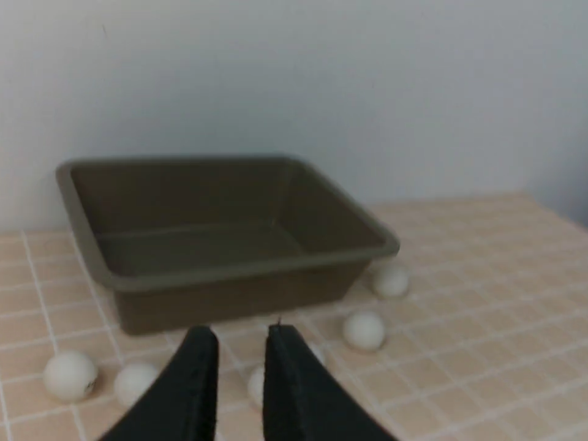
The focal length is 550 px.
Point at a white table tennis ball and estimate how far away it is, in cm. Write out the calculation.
Position in the image: (70, 371)
Endpoints: (46, 364), (93, 387)
Apparent size = √((93 − 46)² + (387 − 364)²) = 52 px
Real size ≈ 3.9 cm
Depth = focal length × real size ÷ apparent size = 550 × 3.9 ÷ 52 = 41.2 cm
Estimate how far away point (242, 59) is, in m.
0.611
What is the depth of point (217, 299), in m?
0.496
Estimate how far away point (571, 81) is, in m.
0.843
